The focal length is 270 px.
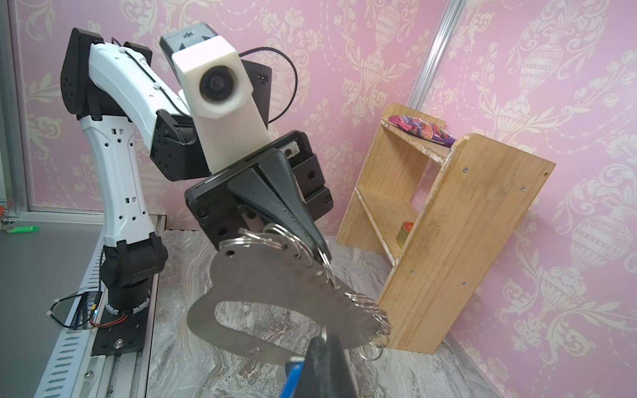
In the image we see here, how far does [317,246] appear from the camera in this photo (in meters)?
0.144

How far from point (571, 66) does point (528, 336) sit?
569 millimetres

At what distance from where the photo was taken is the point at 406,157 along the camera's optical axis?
0.859 meters

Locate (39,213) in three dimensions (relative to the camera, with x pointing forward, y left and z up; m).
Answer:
(0.645, 0.661, -0.033)

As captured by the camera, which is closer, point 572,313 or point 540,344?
point 572,313

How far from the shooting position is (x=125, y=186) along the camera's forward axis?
43.5cm

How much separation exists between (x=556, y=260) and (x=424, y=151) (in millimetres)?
371

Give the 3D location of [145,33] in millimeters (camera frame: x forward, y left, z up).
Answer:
(603, 385, 345)

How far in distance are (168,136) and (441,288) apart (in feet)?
1.842

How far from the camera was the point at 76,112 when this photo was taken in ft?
1.311

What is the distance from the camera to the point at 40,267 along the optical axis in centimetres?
53.2

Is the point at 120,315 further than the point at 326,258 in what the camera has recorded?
Yes

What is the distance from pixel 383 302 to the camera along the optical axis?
56.9 cm

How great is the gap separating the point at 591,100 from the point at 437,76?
0.440m

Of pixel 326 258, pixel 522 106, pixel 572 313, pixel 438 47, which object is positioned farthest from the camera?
pixel 438 47

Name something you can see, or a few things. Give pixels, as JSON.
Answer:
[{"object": "blue tag", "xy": [289, 395]}]

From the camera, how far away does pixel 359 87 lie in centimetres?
85.2

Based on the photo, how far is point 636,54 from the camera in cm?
48.9
